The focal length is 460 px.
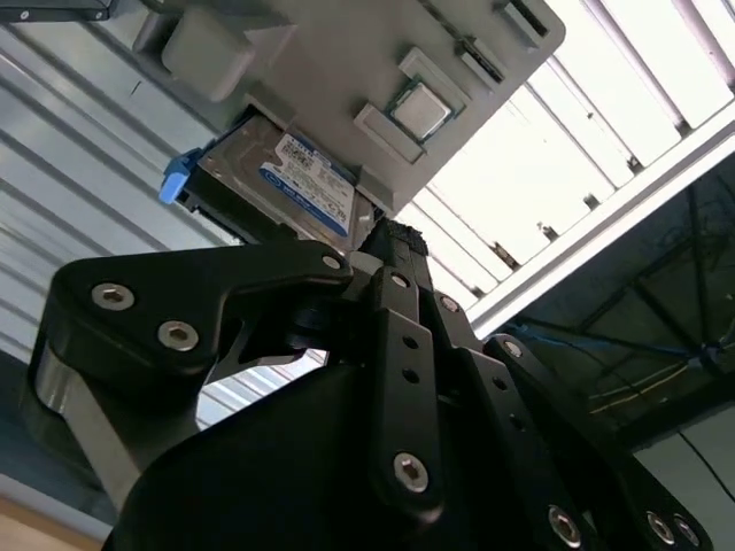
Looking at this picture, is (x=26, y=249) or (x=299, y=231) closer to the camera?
(x=299, y=231)

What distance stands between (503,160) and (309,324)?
284 mm

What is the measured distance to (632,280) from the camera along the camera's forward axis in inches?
52.00

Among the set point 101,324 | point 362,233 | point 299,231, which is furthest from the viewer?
point 362,233

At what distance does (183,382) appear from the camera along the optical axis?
71 millimetres

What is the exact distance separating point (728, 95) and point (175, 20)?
1.259ft

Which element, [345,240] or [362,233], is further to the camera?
[362,233]

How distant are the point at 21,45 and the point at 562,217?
1.390 feet

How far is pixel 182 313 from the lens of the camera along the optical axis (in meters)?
0.08

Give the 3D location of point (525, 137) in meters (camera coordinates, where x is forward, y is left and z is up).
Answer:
(0.341, -0.120, 0.102)

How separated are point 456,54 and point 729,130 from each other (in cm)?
21.5

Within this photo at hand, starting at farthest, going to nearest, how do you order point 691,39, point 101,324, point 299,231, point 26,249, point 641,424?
1. point 641,424
2. point 26,249
3. point 691,39
4. point 299,231
5. point 101,324

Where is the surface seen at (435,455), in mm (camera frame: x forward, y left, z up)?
(71, -11, -29)

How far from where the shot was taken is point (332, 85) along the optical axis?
0.32 metres

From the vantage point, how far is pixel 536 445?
0.08 m

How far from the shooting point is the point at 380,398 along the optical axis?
0.08 meters

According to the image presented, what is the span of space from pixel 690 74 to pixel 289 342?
1.173 feet

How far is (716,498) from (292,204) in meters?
1.85

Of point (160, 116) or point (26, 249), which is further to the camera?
point (26, 249)

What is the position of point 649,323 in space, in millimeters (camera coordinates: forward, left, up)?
(1389, -874, -157)

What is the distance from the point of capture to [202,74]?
189 millimetres

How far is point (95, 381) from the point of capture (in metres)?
0.07

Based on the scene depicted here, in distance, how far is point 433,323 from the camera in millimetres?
123
